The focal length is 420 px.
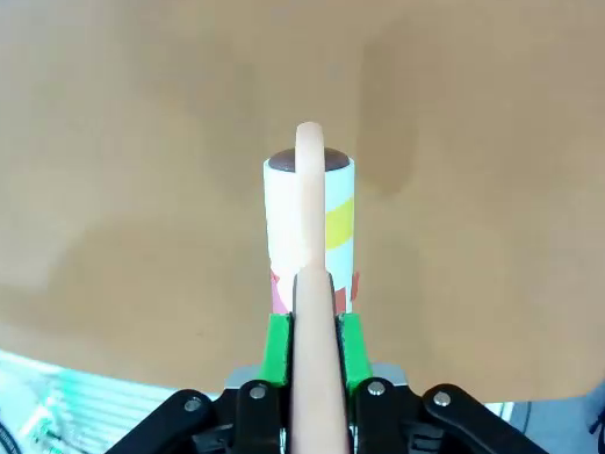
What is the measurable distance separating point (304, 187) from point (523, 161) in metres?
0.255

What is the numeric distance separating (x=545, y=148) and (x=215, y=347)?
1.300ft

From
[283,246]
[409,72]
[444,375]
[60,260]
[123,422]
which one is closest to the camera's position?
[283,246]

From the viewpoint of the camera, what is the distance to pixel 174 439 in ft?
0.301

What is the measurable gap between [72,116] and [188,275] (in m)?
0.219

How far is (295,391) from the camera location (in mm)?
114

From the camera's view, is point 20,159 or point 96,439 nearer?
point 20,159

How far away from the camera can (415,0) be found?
0.308 metres

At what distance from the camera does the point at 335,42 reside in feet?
1.094

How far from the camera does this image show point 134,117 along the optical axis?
39.2 centimetres

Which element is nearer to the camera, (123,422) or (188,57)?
(188,57)

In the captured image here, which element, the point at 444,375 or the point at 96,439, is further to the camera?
the point at 96,439

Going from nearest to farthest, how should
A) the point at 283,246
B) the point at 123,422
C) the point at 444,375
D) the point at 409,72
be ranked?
the point at 283,246 < the point at 409,72 < the point at 444,375 < the point at 123,422

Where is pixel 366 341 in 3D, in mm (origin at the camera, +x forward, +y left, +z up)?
(416, -65, -117)

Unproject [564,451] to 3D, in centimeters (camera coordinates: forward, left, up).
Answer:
(133.2, -108.1, -93.4)

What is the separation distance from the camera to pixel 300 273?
16.6cm

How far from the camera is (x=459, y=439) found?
94mm

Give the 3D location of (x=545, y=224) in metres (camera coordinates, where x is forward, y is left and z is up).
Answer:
(0.343, -0.222, 0.003)

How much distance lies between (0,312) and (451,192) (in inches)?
25.90

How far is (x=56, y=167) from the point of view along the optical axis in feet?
1.411

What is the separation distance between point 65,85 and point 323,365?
0.432 metres

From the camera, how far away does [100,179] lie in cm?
42.1

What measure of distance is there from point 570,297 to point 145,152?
45.1 centimetres
